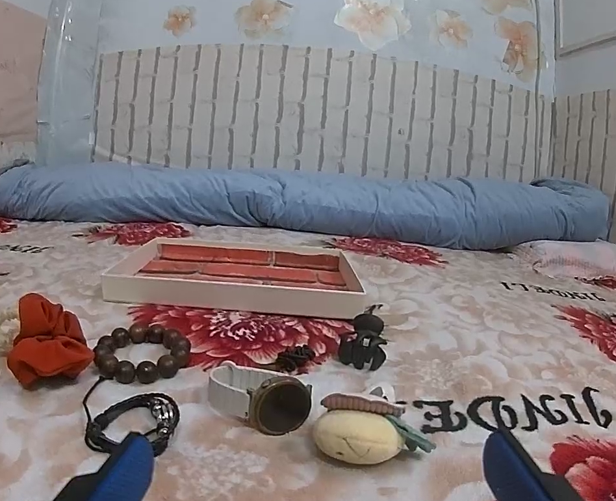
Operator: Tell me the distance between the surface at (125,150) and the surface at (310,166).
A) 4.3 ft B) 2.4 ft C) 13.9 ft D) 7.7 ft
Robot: B
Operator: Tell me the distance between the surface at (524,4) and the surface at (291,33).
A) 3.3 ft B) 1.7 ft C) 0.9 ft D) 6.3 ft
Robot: A
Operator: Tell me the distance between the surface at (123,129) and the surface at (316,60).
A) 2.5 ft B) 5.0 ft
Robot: A
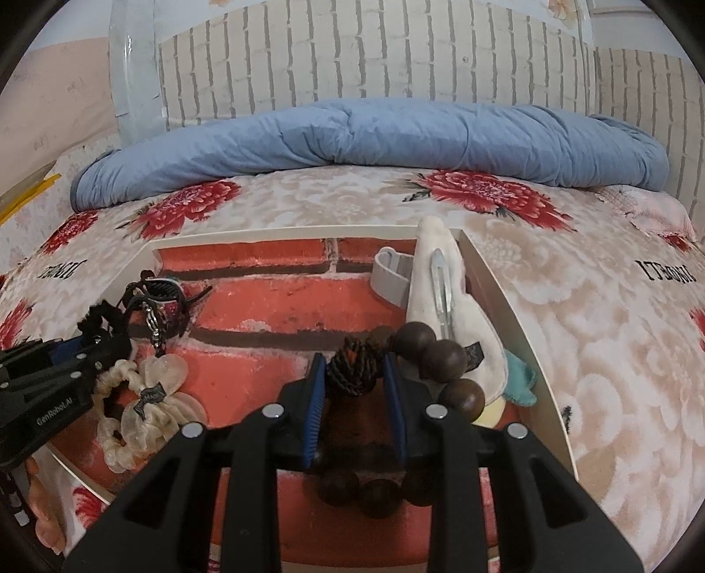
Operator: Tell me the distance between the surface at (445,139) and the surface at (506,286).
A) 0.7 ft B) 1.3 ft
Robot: B
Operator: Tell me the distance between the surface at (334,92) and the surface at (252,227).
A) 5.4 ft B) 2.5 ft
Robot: B
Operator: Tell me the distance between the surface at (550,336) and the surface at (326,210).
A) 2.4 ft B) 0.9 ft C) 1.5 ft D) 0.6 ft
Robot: B
